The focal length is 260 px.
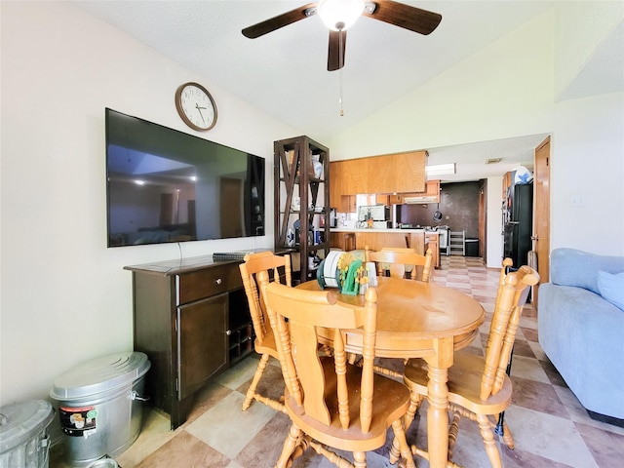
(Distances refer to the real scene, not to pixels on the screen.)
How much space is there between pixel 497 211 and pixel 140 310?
703cm

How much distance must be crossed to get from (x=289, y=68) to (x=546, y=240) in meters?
3.41

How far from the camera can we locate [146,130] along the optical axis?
66.4 inches

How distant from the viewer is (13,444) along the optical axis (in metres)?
0.99

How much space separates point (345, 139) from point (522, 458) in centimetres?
374

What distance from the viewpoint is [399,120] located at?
11.6 ft

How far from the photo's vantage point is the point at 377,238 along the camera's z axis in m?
4.01

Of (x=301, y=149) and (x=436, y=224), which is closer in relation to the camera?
(x=301, y=149)

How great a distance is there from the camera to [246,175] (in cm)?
251

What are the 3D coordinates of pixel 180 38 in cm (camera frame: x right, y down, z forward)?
(-92, -137, 183)

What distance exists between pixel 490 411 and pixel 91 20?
285 centimetres

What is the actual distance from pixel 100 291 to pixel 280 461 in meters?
1.40

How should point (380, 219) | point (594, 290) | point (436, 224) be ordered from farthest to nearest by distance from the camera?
point (436, 224)
point (380, 219)
point (594, 290)

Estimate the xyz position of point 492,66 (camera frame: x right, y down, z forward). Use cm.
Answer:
(206, -190, 298)

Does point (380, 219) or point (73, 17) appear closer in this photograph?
point (73, 17)

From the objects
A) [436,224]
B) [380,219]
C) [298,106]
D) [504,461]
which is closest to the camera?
[504,461]

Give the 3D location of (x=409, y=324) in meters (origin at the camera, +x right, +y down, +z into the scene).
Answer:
(0.39, 0.36, 1.05)

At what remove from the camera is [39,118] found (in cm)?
136

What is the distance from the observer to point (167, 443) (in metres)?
1.40

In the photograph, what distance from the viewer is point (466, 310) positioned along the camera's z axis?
47.6 inches

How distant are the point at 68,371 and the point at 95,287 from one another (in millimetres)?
456

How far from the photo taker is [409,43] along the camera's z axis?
99.7 inches

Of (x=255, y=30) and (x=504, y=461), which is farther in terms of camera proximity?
(x=255, y=30)
